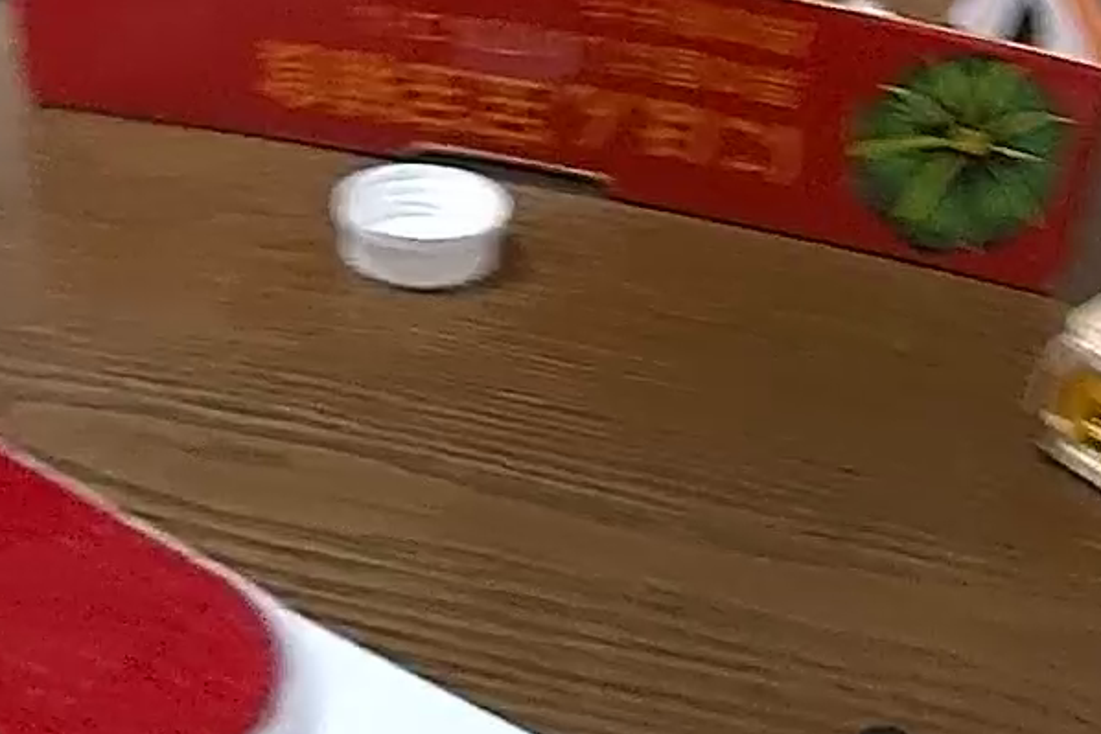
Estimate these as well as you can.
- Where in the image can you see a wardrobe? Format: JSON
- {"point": null}
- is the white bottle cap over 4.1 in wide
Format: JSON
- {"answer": false}
